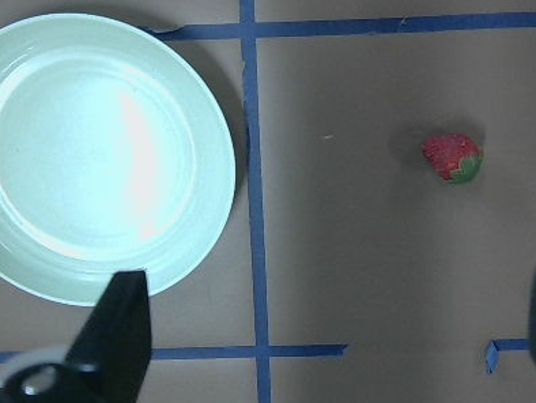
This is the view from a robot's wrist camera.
If the next step is backing off from the strawberry near column 455, row 157, which way, left or right in the camera image, should the gripper head?

left

With pixel columns counted from the left edge, is the centre column minus the strawberry near column 455, row 157's column positive or negative?

negative

Would the NumPy slice img[:, :img.shape[1] // 2] include the plate near column 83, row 166?

yes

Is the claim 'the plate near column 83, row 166 is not on the right side of the photo' correct?

yes

